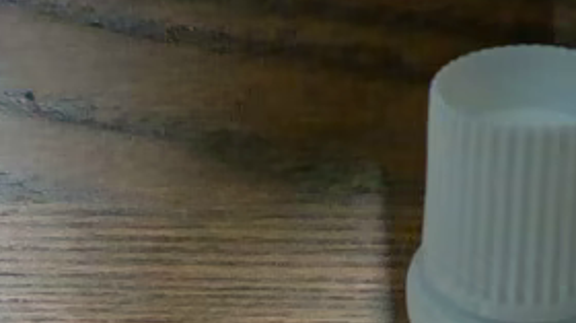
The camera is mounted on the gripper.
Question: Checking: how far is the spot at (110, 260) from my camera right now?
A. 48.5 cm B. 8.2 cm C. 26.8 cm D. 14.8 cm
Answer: B

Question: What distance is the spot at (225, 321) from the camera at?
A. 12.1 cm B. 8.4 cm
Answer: B

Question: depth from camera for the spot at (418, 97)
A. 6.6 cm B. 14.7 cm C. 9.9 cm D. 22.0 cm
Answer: A

